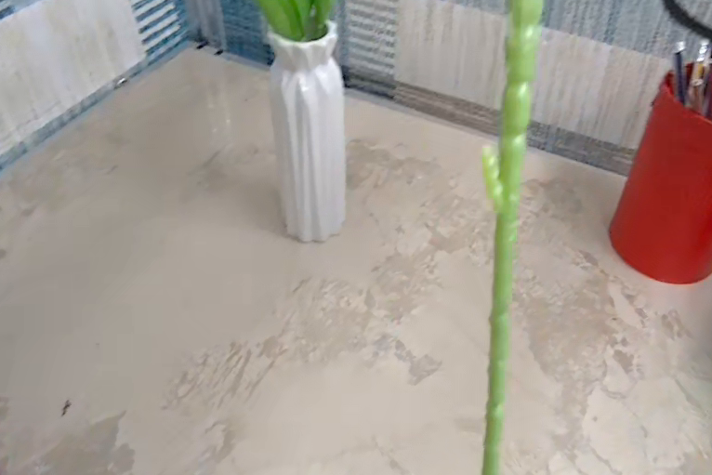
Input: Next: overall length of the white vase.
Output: 6.9 inches
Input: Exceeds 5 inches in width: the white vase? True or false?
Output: false
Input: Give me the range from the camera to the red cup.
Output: 20.0 inches
